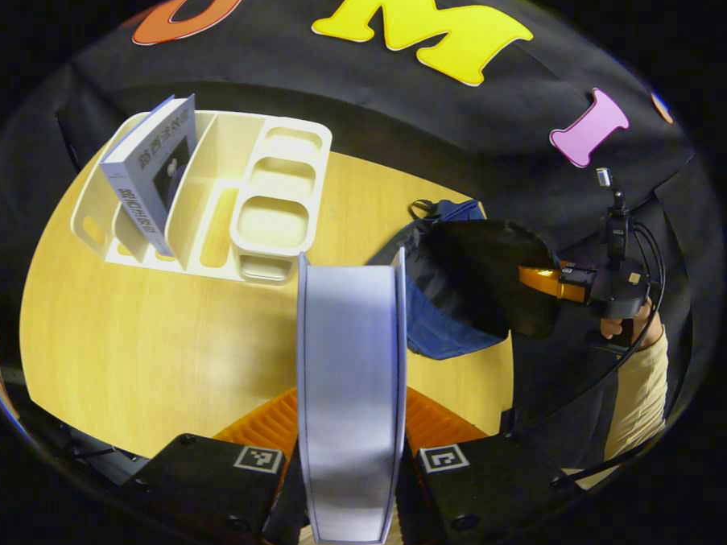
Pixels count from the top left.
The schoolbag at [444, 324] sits 0.465 m from the camera.
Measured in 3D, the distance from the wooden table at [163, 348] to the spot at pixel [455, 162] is 0.725 m.
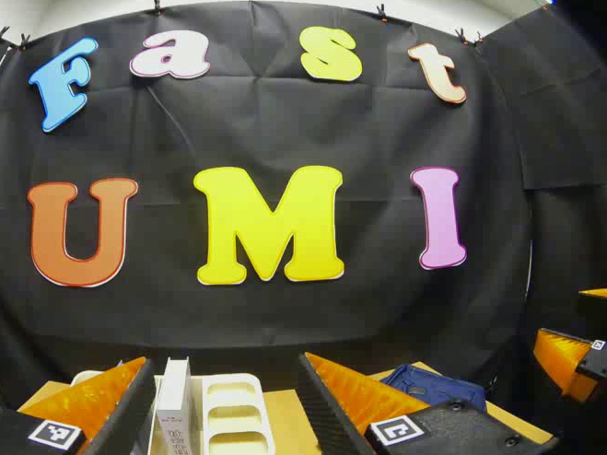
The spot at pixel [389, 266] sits 0.665 m from the camera.
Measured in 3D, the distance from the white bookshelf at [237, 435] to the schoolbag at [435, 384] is 0.473 m.
